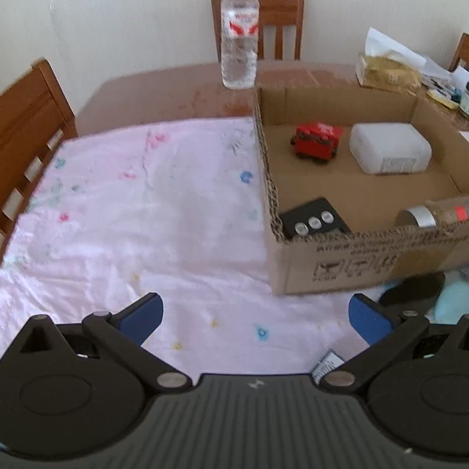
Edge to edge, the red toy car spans 5 cm.
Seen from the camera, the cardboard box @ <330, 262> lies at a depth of 19 cm.
